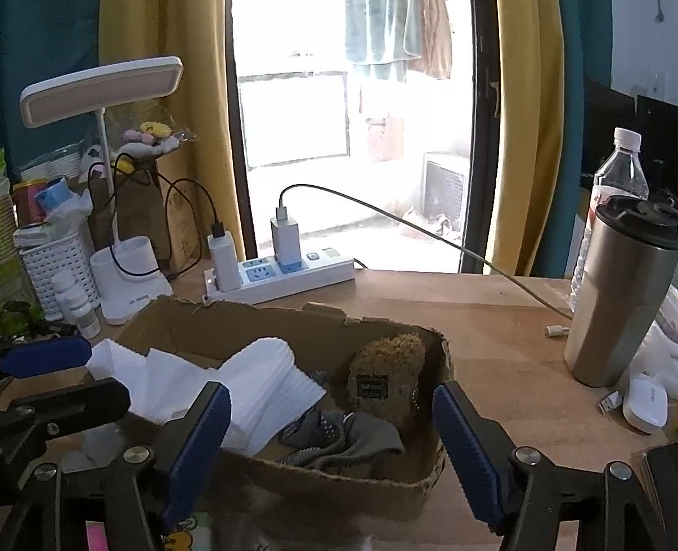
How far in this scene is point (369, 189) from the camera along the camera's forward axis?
2.12 m

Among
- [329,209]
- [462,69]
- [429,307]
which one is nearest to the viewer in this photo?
[429,307]

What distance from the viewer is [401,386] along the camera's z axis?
23.1 centimetres

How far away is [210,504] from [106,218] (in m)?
0.41

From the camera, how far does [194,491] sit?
2.86 inches

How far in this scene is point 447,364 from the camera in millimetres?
218

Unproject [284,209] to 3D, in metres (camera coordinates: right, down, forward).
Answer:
(-0.069, -0.085, 0.434)

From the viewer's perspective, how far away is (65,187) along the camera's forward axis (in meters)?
0.34

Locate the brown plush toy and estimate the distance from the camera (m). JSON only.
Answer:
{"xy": [386, 374], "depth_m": 0.234}

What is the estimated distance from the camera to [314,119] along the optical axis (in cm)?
191.4

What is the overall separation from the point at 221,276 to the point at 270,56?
1.77 meters

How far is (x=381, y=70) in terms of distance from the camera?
57.57 inches

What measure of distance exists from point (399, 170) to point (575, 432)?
191.7 cm

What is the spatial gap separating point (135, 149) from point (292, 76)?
164.5cm

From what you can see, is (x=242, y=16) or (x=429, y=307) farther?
(x=242, y=16)

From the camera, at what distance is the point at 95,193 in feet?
1.30

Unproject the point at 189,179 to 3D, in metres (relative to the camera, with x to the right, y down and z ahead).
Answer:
(-0.245, -0.162, 0.522)

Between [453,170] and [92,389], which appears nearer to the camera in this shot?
[92,389]
